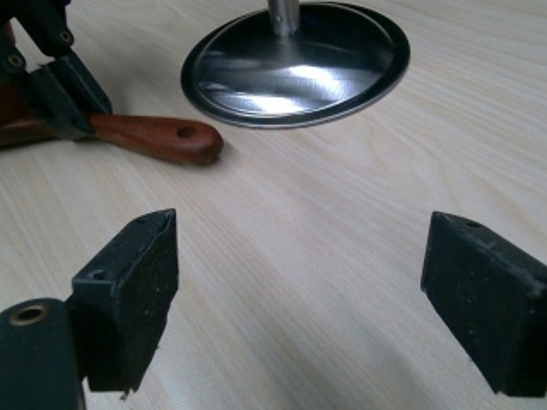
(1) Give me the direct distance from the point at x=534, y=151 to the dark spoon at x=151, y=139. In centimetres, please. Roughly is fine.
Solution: 18 cm
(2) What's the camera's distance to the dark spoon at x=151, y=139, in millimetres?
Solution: 189 mm
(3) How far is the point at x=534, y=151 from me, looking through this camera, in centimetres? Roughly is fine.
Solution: 17 cm
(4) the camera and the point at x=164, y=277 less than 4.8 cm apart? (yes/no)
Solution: no
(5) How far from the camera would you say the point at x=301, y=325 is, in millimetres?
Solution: 135 mm
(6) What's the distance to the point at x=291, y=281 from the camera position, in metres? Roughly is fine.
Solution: 0.15 m
